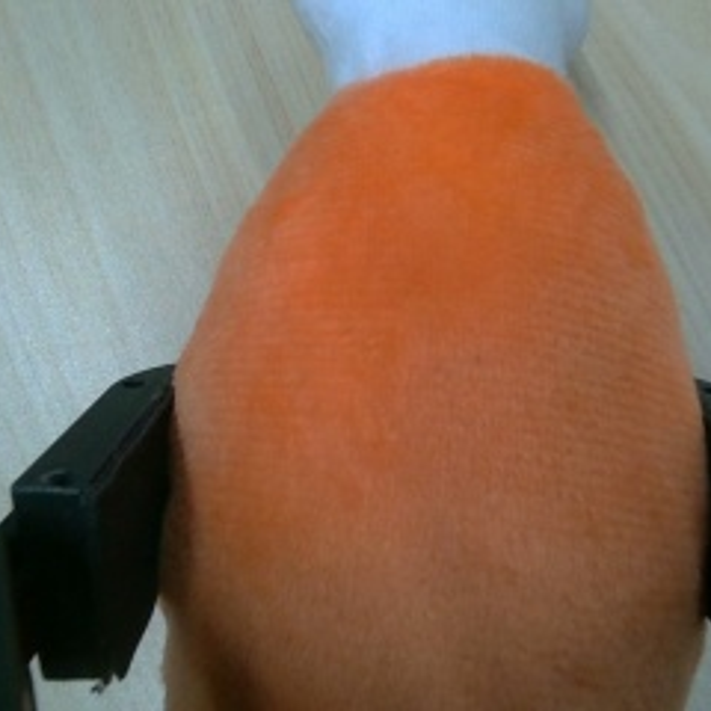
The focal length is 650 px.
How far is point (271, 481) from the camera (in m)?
0.07
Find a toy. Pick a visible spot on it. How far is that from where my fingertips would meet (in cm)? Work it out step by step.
Where the fingertips would meet: at (399, 392), depth ≈ 11.2 cm
Toy: at (439, 386), depth ≈ 6.8 cm
Forward = object depth − fingertip depth = 6.8 − 11.2 = -4.4 cm
Right of the fingertips ≈ 0.1 cm
Down from the fingertips ≈ -0.3 cm
Total distance = √(forward² + right² + down²) = √((-4.4)² + 0.1² + (-0.3)²) = 4.4 cm
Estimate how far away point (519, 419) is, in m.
0.07
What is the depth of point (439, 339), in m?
0.07
